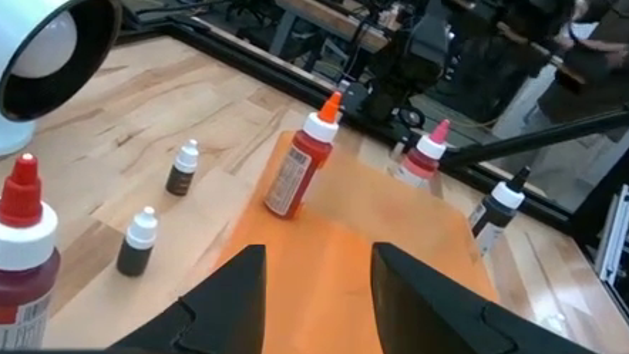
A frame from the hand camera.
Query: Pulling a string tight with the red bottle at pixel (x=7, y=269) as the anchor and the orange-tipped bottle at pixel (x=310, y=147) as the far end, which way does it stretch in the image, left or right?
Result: right
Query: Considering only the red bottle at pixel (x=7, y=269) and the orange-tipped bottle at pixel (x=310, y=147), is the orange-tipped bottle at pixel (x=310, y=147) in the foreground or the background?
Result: the background
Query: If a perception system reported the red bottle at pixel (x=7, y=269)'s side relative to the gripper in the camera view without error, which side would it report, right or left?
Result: left
